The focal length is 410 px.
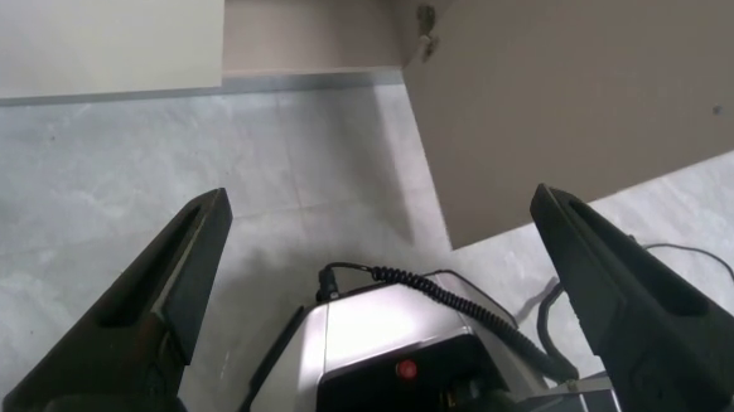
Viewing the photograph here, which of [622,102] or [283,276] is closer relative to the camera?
[622,102]

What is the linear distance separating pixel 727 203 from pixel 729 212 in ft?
0.09

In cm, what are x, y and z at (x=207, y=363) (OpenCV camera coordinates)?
(-28.6, 28.1, 71.1)

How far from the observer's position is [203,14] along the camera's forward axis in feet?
1.75

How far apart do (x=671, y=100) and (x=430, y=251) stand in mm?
554

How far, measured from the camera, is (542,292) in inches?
41.04

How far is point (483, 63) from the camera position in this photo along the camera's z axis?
2.238ft

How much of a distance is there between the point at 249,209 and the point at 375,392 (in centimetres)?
42.4

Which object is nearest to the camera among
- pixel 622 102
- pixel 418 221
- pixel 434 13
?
pixel 622 102

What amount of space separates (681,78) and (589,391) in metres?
0.34

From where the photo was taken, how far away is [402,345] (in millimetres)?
543

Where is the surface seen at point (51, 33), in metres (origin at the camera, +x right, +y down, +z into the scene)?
(-0.386, -0.211, 0.485)

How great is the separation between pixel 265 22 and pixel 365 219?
435mm

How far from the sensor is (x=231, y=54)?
732 millimetres

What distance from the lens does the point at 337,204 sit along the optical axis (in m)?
0.86

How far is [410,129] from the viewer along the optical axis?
971 mm

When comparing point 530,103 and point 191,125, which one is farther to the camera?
point 191,125

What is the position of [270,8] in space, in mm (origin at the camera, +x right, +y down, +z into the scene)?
(-186, -378, 779)

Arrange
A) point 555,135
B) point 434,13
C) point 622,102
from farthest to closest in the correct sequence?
point 434,13, point 555,135, point 622,102

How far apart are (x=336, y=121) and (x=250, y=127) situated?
0.19m

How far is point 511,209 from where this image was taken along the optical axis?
678 millimetres

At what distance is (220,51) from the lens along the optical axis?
616mm

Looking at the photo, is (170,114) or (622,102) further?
(170,114)
